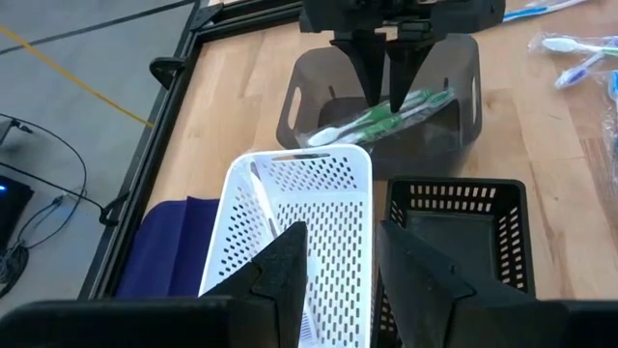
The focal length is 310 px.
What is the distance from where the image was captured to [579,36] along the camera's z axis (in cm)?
35.9

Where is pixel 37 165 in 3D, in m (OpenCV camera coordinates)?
(-1.883, -0.077, 2.123)

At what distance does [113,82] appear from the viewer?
2.283 meters

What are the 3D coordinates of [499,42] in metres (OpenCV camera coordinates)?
(0.238, -0.170, 0.391)

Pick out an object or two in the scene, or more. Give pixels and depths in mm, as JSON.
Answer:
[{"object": "white perforated plastic basket", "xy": [232, 184], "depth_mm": 320}, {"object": "smoky translucent grey plastic bin", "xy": [463, 87], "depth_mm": 344}, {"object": "black slatted plastic basket", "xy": [511, 222], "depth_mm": 265}]

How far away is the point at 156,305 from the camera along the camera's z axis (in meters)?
0.036

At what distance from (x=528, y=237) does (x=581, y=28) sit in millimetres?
293

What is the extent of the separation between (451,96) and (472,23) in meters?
0.161

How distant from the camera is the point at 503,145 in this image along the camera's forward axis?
33.1 centimetres

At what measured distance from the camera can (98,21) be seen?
283.1 centimetres

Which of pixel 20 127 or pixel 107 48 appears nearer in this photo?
pixel 20 127

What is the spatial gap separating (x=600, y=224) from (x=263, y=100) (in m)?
0.419

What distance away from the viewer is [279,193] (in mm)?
379

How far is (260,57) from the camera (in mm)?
524

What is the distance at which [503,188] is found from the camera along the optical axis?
0.871 ft

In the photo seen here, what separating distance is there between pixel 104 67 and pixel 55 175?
94.9 cm

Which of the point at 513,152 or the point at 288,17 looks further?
the point at 288,17

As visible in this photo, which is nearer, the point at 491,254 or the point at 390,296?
the point at 390,296
